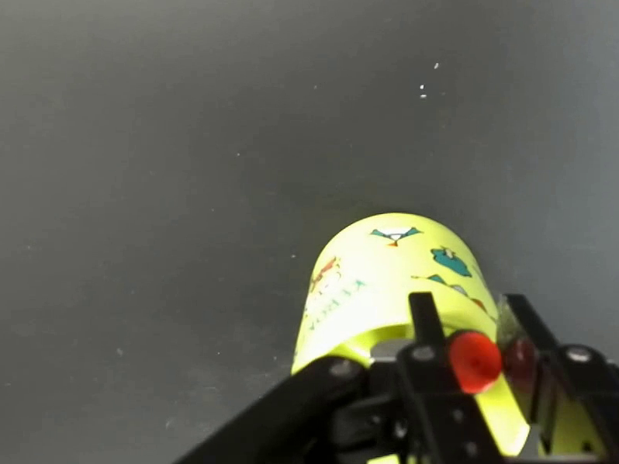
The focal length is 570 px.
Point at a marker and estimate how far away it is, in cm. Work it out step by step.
Location: (475, 362)
Edges: (463, 331), (488, 388)
Size in pixels = √((488 - 463)² + (388 - 331)²) = 62 px
True size ≈ 1.8 cm
Depth = focal length × true size / size in pixels = 570 × 1.8 / 62 = 16.5 cm
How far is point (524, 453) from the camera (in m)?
0.33
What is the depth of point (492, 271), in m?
0.29
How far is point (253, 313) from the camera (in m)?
0.30
